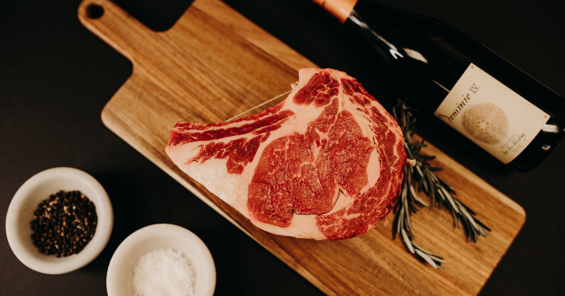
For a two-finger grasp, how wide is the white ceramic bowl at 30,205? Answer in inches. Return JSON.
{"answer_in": 3.7}
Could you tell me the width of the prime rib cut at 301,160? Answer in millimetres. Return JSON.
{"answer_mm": 188}
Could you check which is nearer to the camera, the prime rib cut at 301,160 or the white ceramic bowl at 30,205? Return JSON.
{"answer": "prime rib cut"}
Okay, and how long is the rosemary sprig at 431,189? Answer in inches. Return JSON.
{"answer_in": 6.5}
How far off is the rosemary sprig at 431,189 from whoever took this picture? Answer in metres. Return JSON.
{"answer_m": 0.344}
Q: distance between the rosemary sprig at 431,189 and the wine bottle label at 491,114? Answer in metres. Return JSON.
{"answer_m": 0.088}
